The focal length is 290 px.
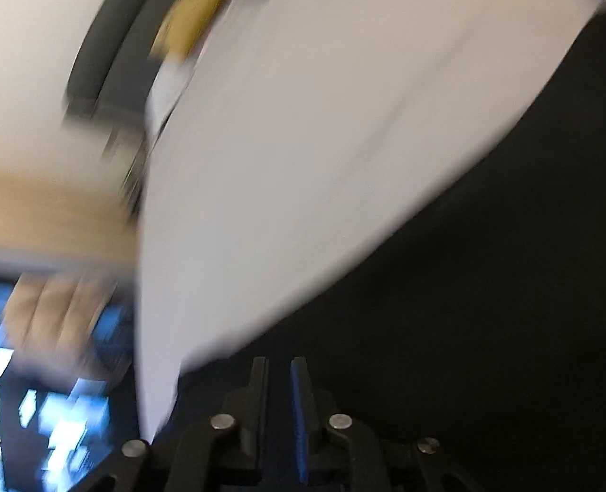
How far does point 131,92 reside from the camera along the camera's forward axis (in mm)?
1329

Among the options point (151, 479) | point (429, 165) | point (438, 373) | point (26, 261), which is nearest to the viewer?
point (151, 479)

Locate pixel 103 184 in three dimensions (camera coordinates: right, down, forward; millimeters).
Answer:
(-1455, -511, 1784)

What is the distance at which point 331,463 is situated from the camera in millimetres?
61

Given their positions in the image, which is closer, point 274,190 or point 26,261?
point 274,190

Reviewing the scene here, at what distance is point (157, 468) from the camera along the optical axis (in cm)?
5.4

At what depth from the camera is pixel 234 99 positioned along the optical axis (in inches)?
17.31

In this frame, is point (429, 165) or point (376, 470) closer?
point (376, 470)

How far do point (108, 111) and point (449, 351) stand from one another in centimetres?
196.8

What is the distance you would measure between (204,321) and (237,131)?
262 mm

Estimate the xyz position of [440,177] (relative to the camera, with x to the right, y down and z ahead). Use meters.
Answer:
(0.076, -0.039, 0.146)

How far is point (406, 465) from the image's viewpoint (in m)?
0.059

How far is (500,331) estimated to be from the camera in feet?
0.340

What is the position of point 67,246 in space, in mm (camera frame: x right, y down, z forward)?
(-1400, -51, 1344)

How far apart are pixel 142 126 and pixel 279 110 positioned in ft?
5.420

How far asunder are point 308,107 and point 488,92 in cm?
17.1

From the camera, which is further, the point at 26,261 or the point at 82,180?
the point at 82,180

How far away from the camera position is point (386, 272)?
157 millimetres

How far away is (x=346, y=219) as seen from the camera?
0.192m

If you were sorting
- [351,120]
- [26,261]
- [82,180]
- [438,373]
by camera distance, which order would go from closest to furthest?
[438,373]
[351,120]
[26,261]
[82,180]

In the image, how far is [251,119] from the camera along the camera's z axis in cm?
35.7

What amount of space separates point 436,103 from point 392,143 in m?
0.042

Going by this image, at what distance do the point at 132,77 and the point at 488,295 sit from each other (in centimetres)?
185.0
